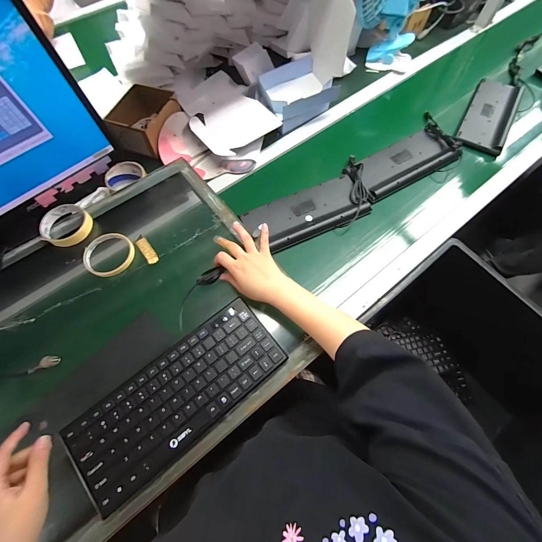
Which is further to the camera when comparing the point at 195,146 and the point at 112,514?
the point at 195,146

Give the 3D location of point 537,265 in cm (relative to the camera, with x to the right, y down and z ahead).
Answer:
(112.1, -2.3, 113.7)

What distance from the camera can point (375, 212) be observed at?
0.660 meters

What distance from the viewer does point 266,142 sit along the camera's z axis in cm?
74.3

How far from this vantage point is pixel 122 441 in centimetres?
35.8

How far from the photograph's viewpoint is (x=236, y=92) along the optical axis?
0.822m

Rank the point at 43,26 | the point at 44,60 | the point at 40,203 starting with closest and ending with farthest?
the point at 44,60 → the point at 40,203 → the point at 43,26

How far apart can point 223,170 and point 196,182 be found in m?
0.161

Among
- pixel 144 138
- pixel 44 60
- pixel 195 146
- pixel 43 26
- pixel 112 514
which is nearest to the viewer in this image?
pixel 112 514

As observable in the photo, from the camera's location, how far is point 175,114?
0.716 meters

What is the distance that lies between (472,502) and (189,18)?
1.068 metres

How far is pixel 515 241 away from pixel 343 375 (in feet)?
4.669

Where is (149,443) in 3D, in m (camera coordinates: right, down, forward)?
(-0.161, 0.228, 0.359)

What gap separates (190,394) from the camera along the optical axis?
38.3cm

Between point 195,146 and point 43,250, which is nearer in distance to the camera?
point 43,250

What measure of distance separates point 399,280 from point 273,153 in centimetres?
46.2

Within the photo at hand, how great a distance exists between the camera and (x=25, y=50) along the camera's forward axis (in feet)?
1.449

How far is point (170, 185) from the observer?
0.597 metres

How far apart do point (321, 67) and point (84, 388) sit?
965mm

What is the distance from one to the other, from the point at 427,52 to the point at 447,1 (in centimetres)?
14.3

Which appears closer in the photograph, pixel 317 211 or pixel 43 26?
pixel 317 211

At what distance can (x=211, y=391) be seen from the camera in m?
0.385

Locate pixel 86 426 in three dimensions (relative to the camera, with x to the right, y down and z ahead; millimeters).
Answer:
(-244, 206, 359)
